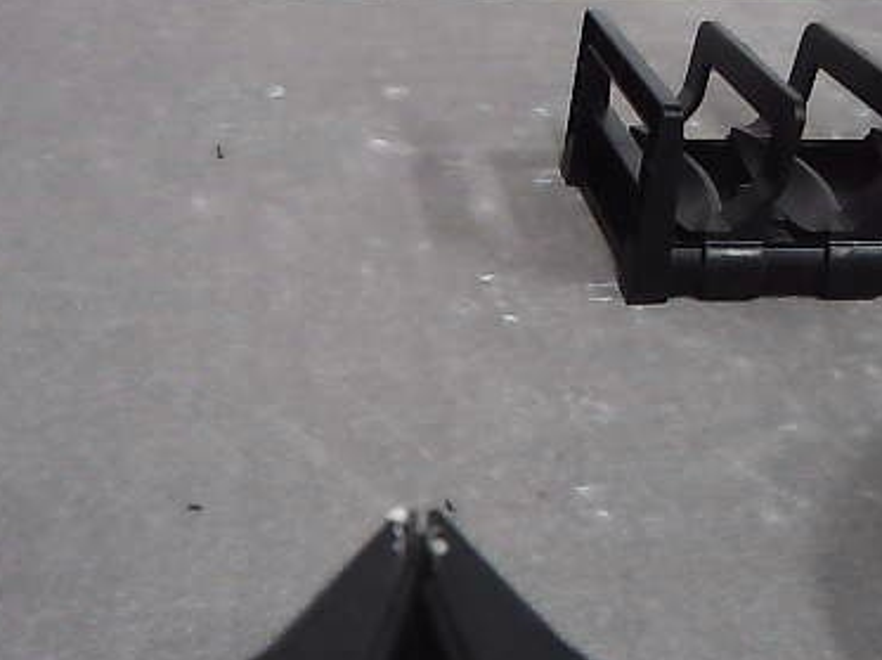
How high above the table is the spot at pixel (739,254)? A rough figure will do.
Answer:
about 2cm
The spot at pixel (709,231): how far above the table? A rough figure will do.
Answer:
about 2cm
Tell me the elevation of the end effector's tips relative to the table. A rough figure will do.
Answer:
about 12cm
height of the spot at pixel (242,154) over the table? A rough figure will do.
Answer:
about 0cm
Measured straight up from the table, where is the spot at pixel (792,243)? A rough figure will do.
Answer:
about 2cm
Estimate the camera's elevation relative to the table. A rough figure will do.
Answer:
about 21cm
